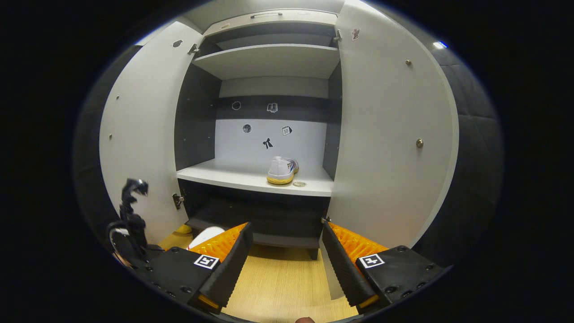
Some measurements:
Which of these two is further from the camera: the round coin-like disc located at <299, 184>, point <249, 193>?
Point <249, 193>
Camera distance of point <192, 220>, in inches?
Approximately 15.2 in
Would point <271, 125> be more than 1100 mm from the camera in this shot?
No
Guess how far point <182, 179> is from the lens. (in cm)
Approximately 37.6 cm
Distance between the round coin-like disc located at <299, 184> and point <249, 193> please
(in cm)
Approximately 31.7 cm
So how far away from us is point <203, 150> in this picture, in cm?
Approximately 50.6 cm
